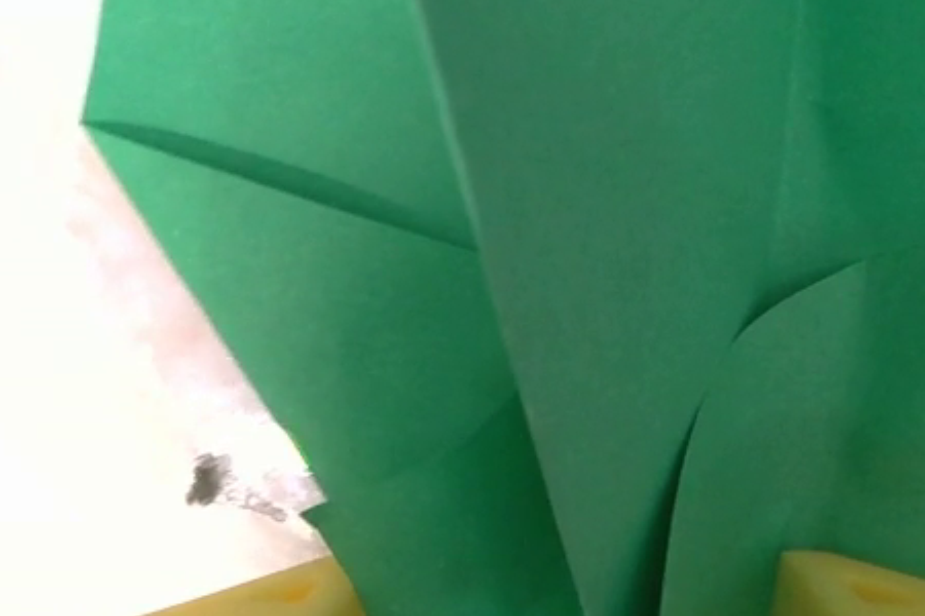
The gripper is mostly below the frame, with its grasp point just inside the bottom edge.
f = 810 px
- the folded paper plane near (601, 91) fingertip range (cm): 5.7
